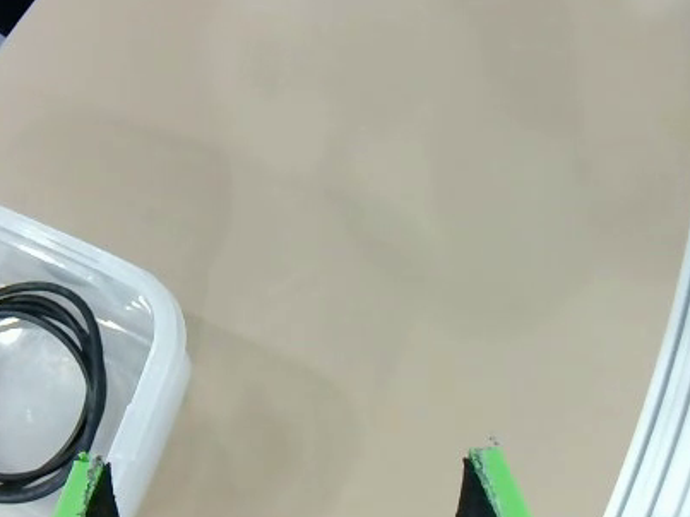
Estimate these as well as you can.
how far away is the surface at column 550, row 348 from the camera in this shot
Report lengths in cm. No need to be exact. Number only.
39
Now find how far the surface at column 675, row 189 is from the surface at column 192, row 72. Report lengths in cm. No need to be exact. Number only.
38
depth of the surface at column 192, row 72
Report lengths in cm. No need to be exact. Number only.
47
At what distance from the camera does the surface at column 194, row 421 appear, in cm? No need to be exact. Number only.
38
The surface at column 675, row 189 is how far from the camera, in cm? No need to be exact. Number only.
43
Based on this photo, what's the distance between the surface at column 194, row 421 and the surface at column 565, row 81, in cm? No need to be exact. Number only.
38
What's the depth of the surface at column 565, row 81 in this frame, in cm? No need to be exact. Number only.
46
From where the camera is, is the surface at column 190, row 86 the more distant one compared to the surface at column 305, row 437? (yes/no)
Yes.
